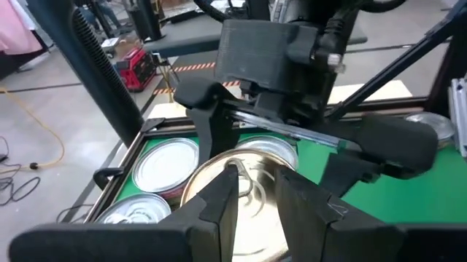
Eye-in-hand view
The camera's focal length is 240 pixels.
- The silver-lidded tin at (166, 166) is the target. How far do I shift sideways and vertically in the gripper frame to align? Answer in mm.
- To center the silver-lidded tin at (166, 166) on the tool axis, the gripper moves 93 millimetres to the left and 78 millimetres down.
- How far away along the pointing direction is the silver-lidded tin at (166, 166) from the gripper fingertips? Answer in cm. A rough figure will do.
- Depth-wise, along the approach, the silver-lidded tin at (166, 166) lies in front of the fingers by 15 centimetres.
